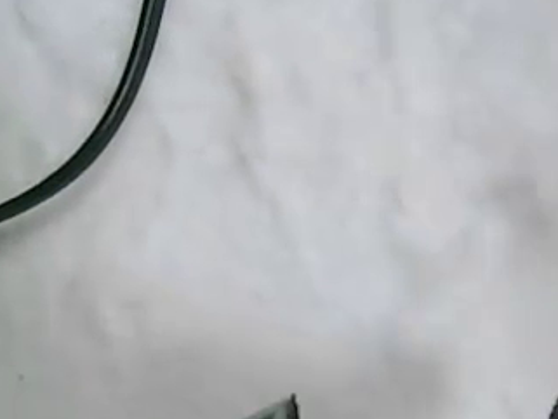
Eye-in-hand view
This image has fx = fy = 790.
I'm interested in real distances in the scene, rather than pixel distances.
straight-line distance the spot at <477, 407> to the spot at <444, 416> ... 6 millimetres.
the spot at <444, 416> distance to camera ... 136 millimetres.
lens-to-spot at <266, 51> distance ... 142 millimetres.
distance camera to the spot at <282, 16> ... 142 millimetres.
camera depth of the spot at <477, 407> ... 135 millimetres.
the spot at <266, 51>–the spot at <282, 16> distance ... 6 millimetres.
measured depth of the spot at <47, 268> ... 152 millimetres.
